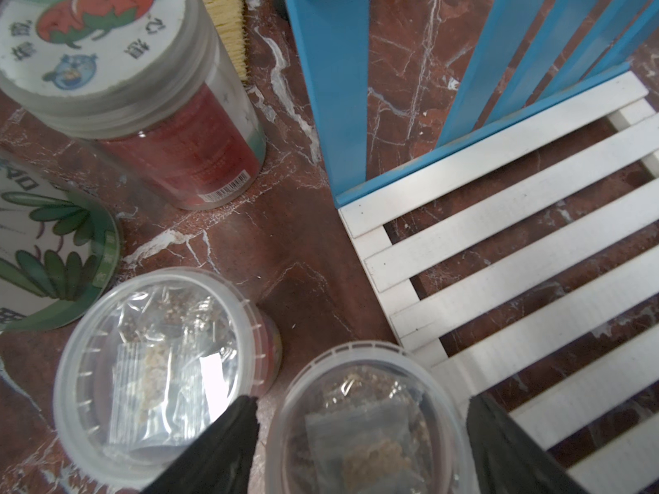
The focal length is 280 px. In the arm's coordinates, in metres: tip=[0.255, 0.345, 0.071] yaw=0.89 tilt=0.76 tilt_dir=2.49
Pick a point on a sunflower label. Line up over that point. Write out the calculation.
Sunflower label: pixel (47, 241)
Spot straight below the gripper: (363, 406)
Error right in the picture ≈ -0.154 m
Error up in the picture ≈ 0.063 m
Picture right, in the arm's axes = (cos(yaw), sin(yaw)) = (cos(0.89), sin(0.89)) = (0.629, 0.777)
Picture up, in the arm's axes = (-sin(yaw), cos(yaw)) = (-0.777, 0.629)
Move = error right * picture right + error up * picture up = -0.154 * (0.629, 0.777) + 0.063 * (-0.777, 0.629) = (-0.146, -0.080) m
Goal = tip + move = (0.255, 0.345) + (-0.146, -0.080) = (0.109, 0.265) m
Distance to move = sqrt((-0.146)^2 + (-0.080)^2) = 0.166 m
Lined up to begin with (within 0.02 m)? 0.166 >= 0.02, so no
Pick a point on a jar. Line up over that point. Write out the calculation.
Jar: pixel (122, 73)
Spot straight below the gripper: (363, 406)
Error right in the picture ≈ -0.090 m
Error up in the picture ≈ 0.110 m
Picture right, in the arm's axes = (cos(yaw), sin(yaw)) = (cos(0.89), sin(0.89)) = (0.629, 0.777)
Picture up, in the arm's axes = (-sin(yaw), cos(yaw)) = (-0.777, 0.629)
Move = error right * picture right + error up * picture up = -0.090 * (0.629, 0.777) + 0.110 * (-0.777, 0.629) = (-0.142, -0.001) m
Goal = tip + move = (0.255, 0.345) + (-0.142, -0.001) = (0.113, 0.344) m
Distance to move = sqrt((-0.142)^2 + (-0.001)^2) = 0.142 m
Lined up to begin with (within 0.02 m)? 0.142 >= 0.02, so no
